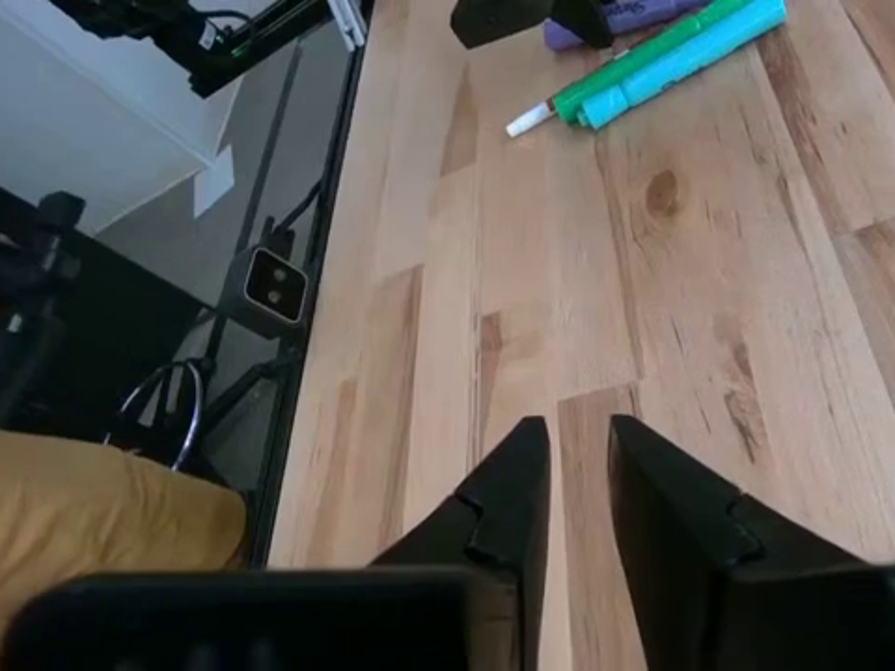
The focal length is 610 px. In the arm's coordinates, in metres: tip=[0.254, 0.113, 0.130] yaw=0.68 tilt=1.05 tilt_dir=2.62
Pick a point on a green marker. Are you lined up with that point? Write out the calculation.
Green marker: at (687, 28)
Where the gripper would land if it went straight down: (773, 580)
Offset right in the image ≈ 0.021 m, after correcting for the viewing angle (in raw pixels, the point is left of the landing spot)
Offset up in the image ≈ 0.287 m
Image right, in the arm's axes = (cos(yaw), sin(yaw)) = (cos(0.68), sin(0.68)) = (0.778, 0.629)
Image up, in the arm's axes = (-sin(yaw), cos(yaw)) = (-0.629, 0.778)
Move = offset right × image right + offset up × image up = 0.021 × (0.778, 0.629) + 0.287 × (-0.629, 0.778) = (-0.164, 0.236) m
Goal = tip + move = (0.254, 0.113) + (-0.164, 0.236) = (0.090, 0.349) m
Length of the move = √((-0.164)² + 0.236²) = 0.287 m
Lined up (within 0.02 m)? 0.287 ≥ 0.02, so no
